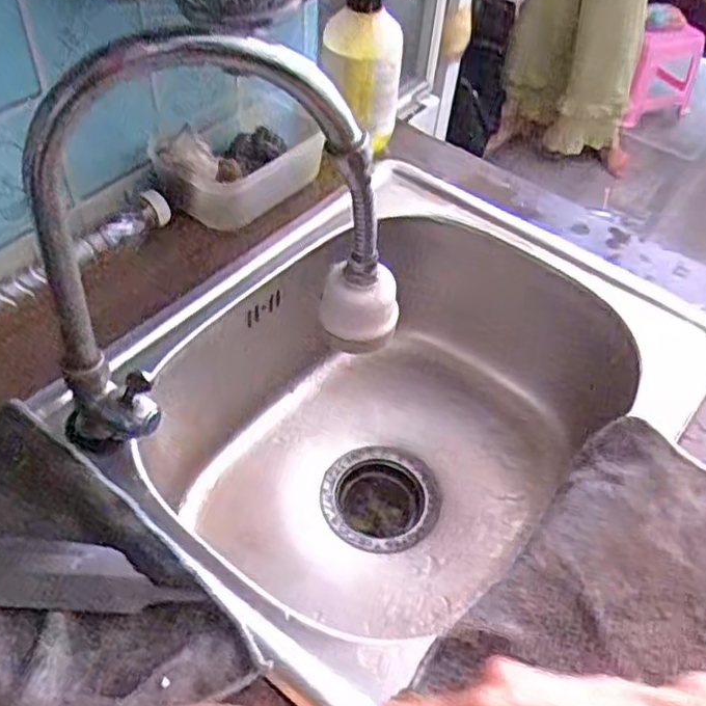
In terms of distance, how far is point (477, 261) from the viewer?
0.721 m

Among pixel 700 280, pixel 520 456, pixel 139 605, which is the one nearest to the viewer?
pixel 139 605

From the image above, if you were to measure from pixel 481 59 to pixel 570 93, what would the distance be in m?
0.287

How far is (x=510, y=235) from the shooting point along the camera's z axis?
0.692 metres

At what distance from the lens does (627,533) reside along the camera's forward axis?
0.489 metres

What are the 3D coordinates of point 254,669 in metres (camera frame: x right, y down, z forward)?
(-0.054, 0.175, 0.414)

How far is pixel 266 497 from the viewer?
0.681m

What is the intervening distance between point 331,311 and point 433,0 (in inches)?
53.53

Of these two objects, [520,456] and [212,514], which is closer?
[212,514]

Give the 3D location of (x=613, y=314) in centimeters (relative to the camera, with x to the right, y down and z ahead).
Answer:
(22.9, -3.4, 65.2)

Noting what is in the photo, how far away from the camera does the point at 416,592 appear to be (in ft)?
2.084

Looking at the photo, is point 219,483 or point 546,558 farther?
point 219,483

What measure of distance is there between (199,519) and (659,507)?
1.223 ft

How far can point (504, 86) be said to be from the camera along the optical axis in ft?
7.086

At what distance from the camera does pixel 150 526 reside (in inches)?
18.43

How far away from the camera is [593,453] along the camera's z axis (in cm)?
52.9

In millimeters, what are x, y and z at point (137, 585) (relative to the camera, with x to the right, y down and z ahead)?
(-127, 137, 442)

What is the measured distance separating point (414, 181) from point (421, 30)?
3.354 feet

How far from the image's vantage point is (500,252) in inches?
27.49

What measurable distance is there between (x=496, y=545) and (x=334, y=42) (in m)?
0.485

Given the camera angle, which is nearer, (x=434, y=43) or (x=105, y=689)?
(x=105, y=689)

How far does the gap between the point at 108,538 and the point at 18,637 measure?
72 millimetres

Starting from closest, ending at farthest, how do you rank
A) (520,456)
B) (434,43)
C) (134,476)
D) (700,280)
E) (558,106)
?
(134,476)
(700,280)
(520,456)
(434,43)
(558,106)
